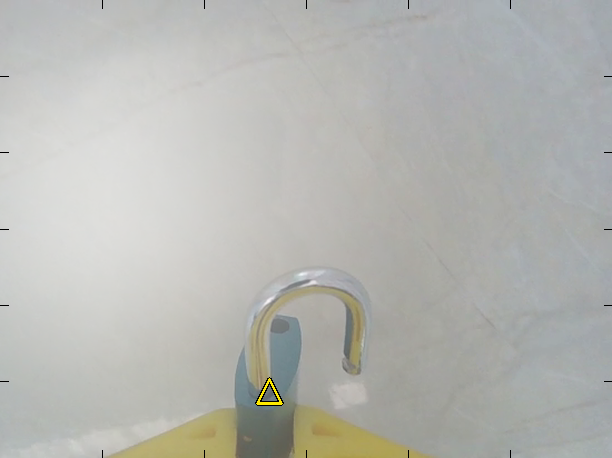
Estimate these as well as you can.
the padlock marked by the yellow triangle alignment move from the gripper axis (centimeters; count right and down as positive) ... +0.1, -1.7
